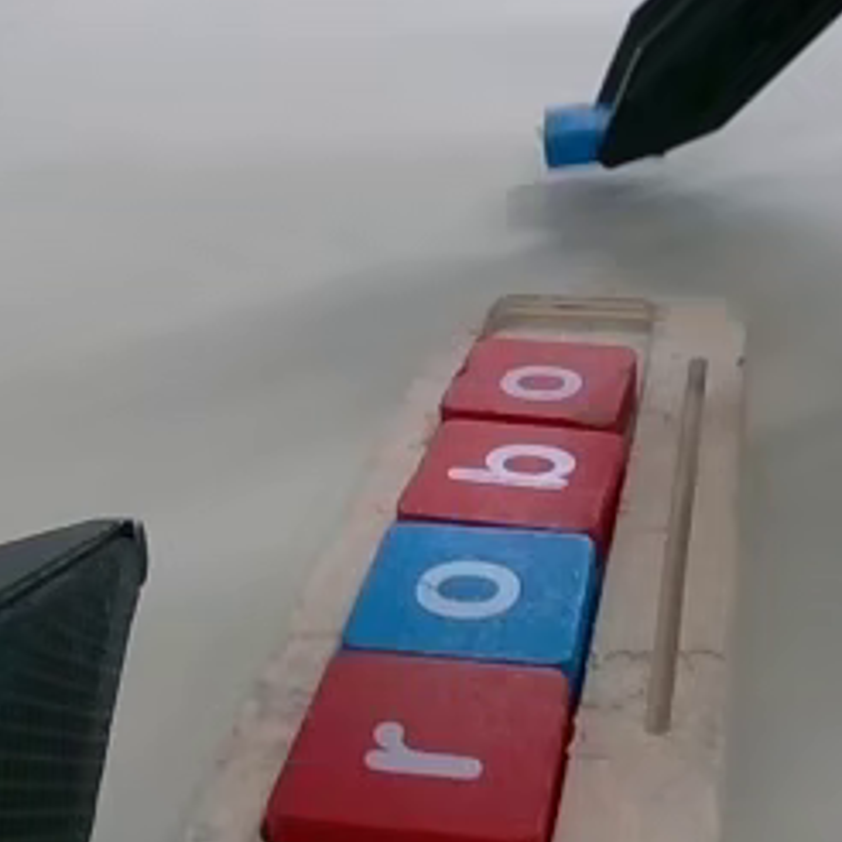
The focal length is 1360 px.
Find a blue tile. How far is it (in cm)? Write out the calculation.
Location: (450, 590)
Opposite edges: (368, 578), (595, 610)
Apparent size = √((595 - 368)² + (610 - 578)²) = 229 px
Physical size ≈ 3.0 cm
Depth = focal length × physical size / apparent size = 1360 × 3.0 / 229 = 17.8 cm
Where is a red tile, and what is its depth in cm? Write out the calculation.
Location: (426, 761)
Opposite edges: (293, 747), (558, 778)
Apparent size = √((558 - 293)² + (778 - 747)²) = 267 px
Physical size ≈ 2.9 cm
Depth = focal length × physical size / apparent size = 1360 × 2.9 / 267 = 14.8 cm
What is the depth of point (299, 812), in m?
0.140
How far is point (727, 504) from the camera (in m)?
0.199
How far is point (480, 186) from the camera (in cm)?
33.9
